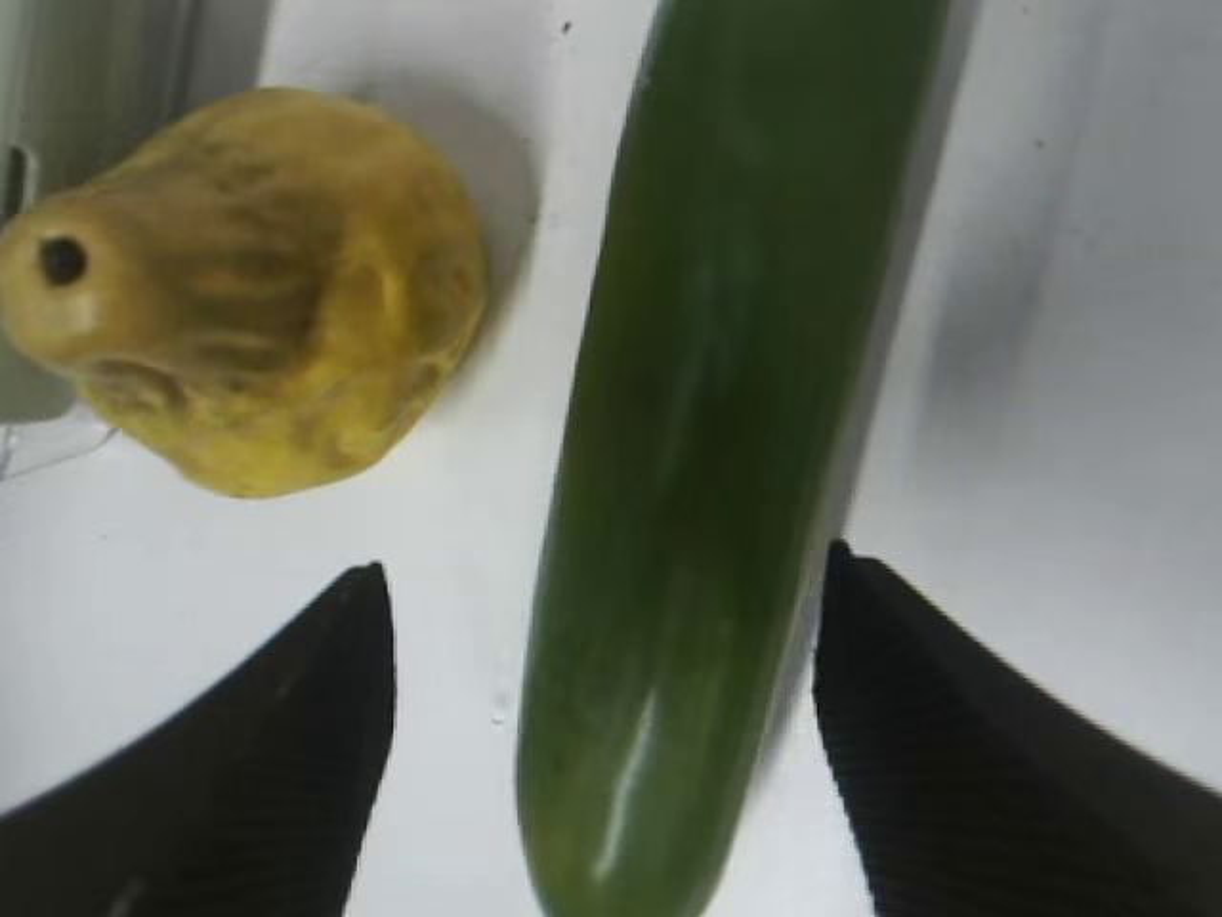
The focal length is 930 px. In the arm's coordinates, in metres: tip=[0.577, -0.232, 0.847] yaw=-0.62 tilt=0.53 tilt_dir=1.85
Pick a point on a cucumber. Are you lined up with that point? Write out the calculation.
Cucumber: at (736, 440)
Going straight down, the gripper lands at: (649, 588)
Offset right in the image ≈ 0.012 m
Offset up in the image ≈ 0.021 m
Image right, in the arm's axes = (cos(yaw), sin(yaw)) = (cos(-0.62), sin(-0.62)) = (0.814, -0.581)
Image up, in the arm's axes = (-sin(yaw), cos(yaw)) = (0.581, 0.814)
Move = offset right · image right + offset up · image up = 0.012 · (0.814, -0.581) + 0.021 · (0.581, 0.814) = (0.022, 0.010) m
Target = tip + move = (0.577, -0.232) + (0.022, 0.010) = (0.599, -0.222) m
Length of the move = √(0.022² + 0.010²) = 0.024 m
Lined up (within 0.02 m)? 0.024 ≥ 0.02, so no
